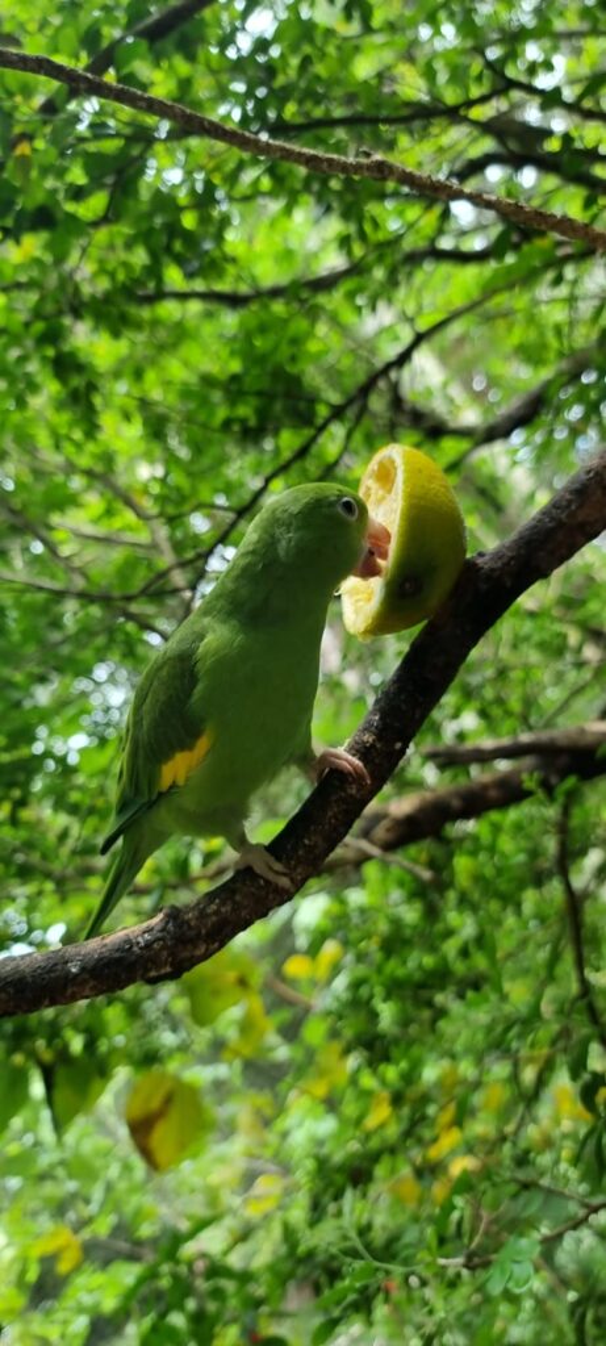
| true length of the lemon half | 7.2 cm |
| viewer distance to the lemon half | 54.4 cm |
